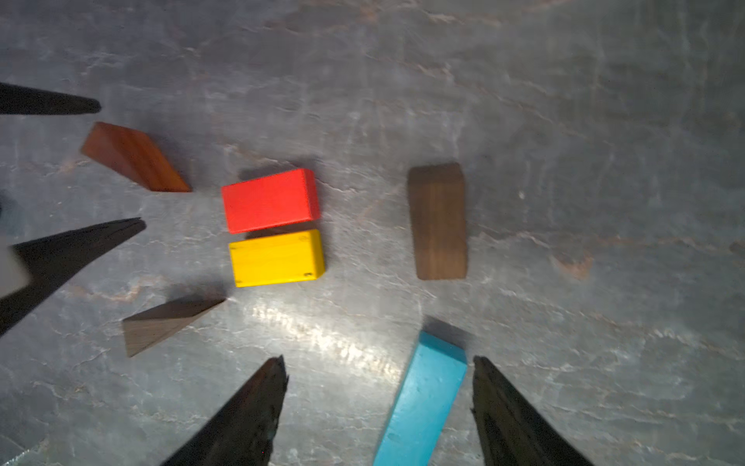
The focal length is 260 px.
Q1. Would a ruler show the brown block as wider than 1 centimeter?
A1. Yes

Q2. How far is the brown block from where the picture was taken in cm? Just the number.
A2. 14.2

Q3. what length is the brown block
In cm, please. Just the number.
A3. 6.2

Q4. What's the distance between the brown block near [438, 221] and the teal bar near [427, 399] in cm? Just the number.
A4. 9.6

